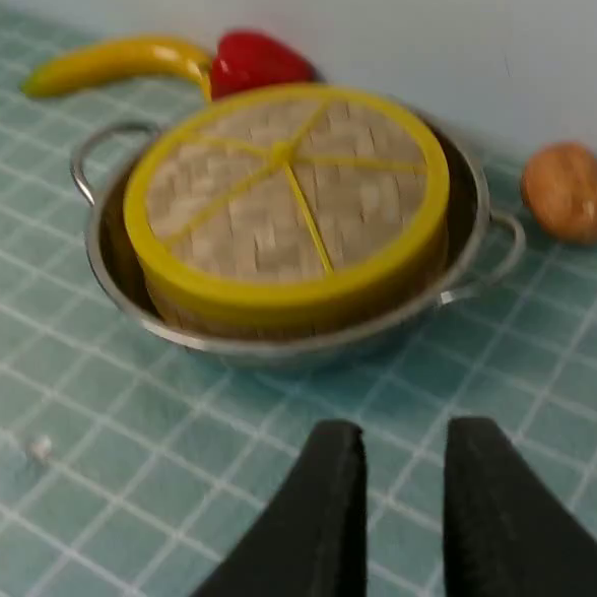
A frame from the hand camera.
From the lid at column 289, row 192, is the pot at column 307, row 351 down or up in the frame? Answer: down
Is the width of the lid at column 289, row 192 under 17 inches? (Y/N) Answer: Y
